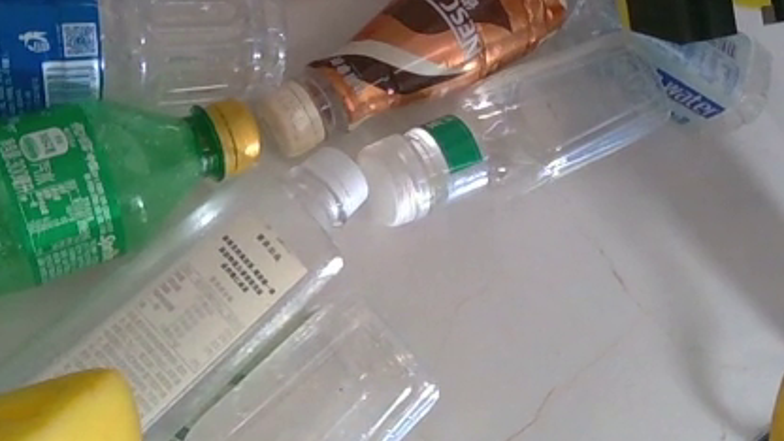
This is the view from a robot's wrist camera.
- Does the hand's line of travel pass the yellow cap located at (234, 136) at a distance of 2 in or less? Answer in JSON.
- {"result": false}
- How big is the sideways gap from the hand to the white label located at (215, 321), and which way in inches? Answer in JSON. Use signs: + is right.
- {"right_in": -3.2}
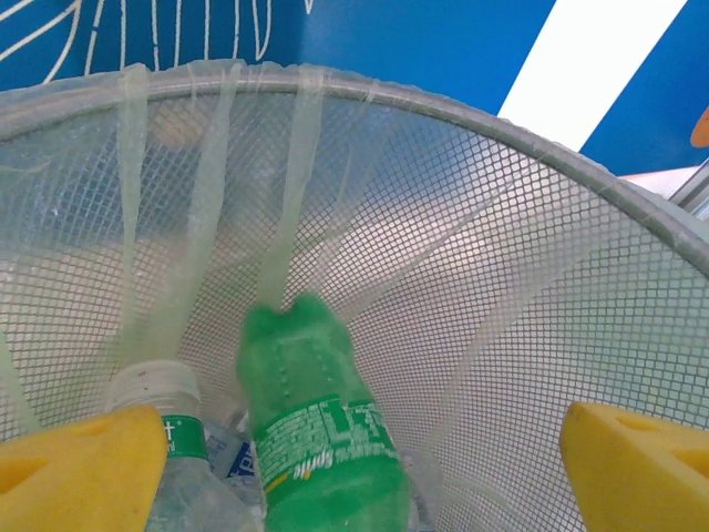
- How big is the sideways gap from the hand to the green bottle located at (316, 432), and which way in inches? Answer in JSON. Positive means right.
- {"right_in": -0.7}
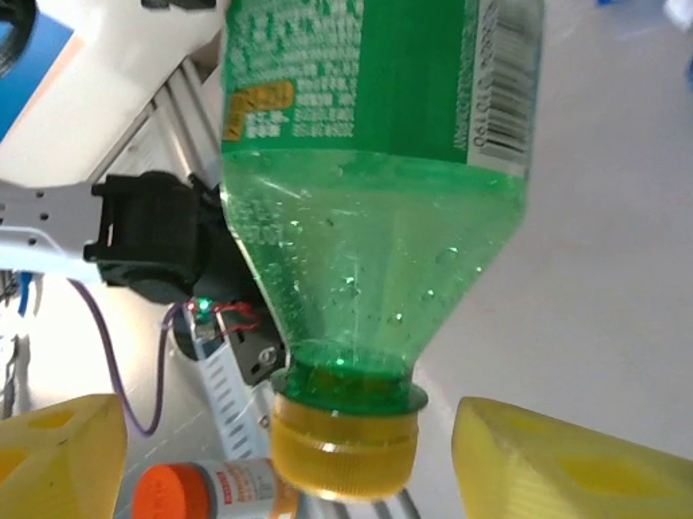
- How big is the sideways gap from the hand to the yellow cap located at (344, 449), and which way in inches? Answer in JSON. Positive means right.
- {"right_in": 0.4}
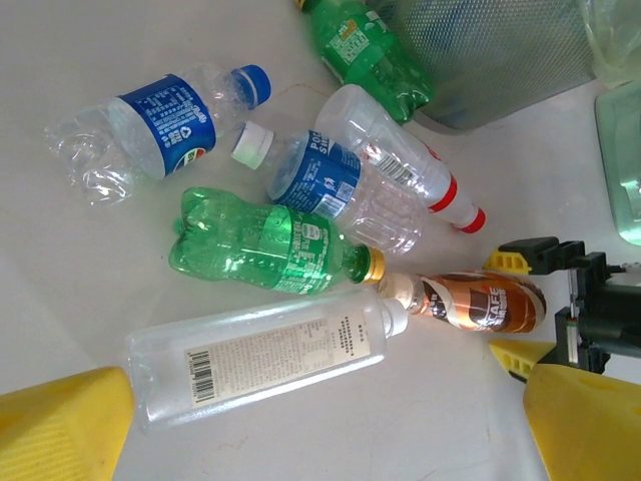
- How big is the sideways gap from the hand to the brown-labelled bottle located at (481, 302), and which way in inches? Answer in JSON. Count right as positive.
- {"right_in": 5.5}
